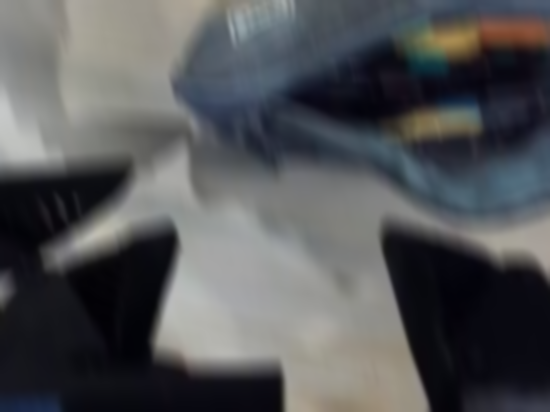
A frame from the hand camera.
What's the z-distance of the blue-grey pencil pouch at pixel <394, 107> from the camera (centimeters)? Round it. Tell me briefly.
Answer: It's about 26cm away.
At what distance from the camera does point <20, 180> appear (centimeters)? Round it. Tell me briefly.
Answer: Its depth is about 20cm.
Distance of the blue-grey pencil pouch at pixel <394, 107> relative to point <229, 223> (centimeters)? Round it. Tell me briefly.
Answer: I get 15cm.
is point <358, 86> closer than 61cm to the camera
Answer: Yep
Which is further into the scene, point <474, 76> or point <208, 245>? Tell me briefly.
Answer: Point <208, 245> sits farther back.
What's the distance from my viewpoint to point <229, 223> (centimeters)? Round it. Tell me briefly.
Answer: Maybe 34cm.
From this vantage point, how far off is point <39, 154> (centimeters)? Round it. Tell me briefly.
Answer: The camera is 33cm from point <39, 154>.
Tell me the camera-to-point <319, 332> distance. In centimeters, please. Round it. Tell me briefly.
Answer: Around 37cm.
